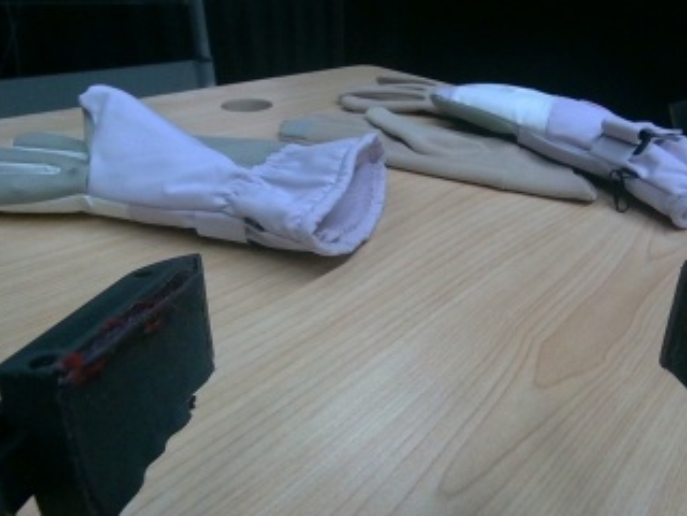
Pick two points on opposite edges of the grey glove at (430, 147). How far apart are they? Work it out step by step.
Real span ≈ 23.2 cm
Edge pixels: (303, 116), (593, 187)
Span in pixels = √((593 − 303)² + (187 − 116)²) = 299 px
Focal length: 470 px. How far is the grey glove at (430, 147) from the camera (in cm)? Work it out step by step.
Depth = focal length × real span / span in pixels = 470 × 23.2 / 299 = 36.5 cm
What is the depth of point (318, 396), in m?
0.165
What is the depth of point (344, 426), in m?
0.155
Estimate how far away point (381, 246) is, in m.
0.252
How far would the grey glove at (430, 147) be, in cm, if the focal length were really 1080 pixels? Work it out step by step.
Depth = focal length × real span / span in pixels = 1080 × 23.2 / 299 = 83.8 cm
